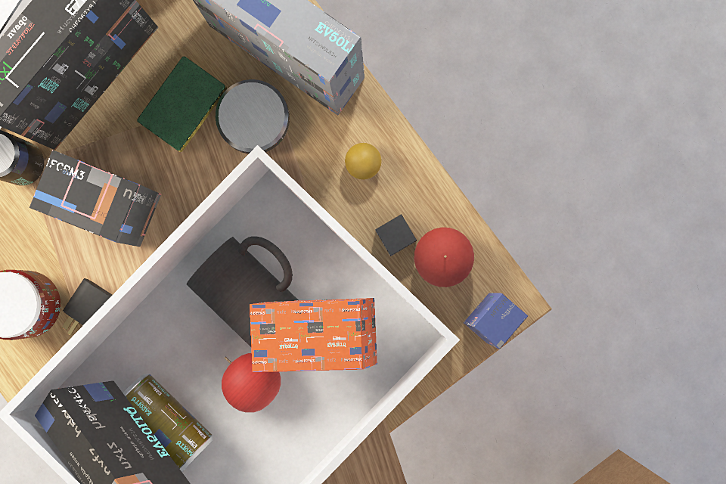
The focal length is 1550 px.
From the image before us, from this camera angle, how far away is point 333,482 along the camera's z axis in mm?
1813

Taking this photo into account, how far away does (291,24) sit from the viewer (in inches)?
60.59

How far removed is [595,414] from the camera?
8.609 ft

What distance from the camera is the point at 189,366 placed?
181.7 cm

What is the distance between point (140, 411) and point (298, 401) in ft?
0.62

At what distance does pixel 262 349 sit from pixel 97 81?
0.37 meters

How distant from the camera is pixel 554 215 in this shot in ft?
8.65

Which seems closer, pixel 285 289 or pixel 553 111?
pixel 285 289

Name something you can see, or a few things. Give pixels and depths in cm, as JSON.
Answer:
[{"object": "box", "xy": [495, 319], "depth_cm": 161.3}, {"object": "block", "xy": [395, 235], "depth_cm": 178.7}]

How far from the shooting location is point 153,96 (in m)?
1.80

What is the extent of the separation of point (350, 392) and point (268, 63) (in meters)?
0.39

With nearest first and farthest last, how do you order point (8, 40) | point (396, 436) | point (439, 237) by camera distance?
point (8, 40), point (439, 237), point (396, 436)

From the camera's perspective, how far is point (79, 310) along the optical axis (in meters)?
1.79

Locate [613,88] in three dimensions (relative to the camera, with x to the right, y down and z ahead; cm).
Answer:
(42.8, -26.1, 264.2)

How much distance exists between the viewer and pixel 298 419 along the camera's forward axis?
1.81m

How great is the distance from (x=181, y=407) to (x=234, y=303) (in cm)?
13.8

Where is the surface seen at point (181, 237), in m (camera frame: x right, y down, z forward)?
(-0.195, -0.005, 1.659)

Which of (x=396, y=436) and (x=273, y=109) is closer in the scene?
(x=273, y=109)
